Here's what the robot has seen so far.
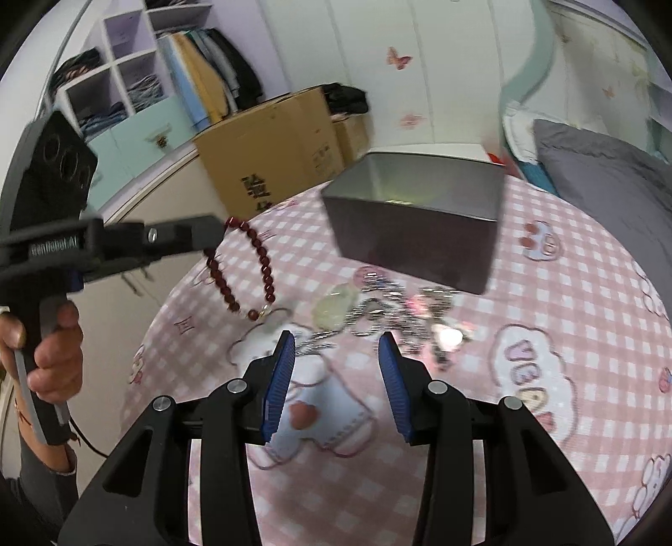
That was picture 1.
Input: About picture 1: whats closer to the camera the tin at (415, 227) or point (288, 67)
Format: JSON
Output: {"answer": "tin at (415, 227)"}
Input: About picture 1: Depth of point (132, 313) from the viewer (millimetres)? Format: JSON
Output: {"answer_mm": 677}
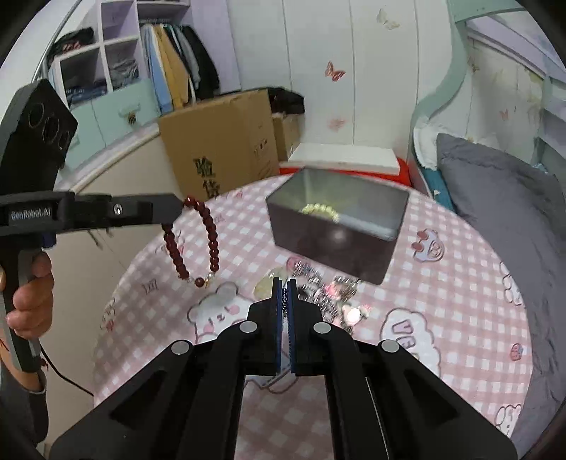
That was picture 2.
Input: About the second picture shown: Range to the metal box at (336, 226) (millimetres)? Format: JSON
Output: {"answer_mm": 195}
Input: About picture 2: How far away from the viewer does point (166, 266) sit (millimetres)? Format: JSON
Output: {"answer_mm": 266}
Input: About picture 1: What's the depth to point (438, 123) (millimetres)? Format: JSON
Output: {"answer_mm": 1103}
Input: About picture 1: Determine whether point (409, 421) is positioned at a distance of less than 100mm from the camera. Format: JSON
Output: {"answer": true}
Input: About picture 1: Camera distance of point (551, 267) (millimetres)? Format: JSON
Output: {"answer_mm": 166}
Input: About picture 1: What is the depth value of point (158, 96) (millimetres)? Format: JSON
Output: {"answer_mm": 735}
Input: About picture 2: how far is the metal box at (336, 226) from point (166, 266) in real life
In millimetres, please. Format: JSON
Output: {"answer_mm": 225}
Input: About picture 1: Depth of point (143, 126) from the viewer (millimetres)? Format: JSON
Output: {"answer_mm": 676}
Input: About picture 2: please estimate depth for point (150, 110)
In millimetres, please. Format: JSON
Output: {"answer_mm": 834}
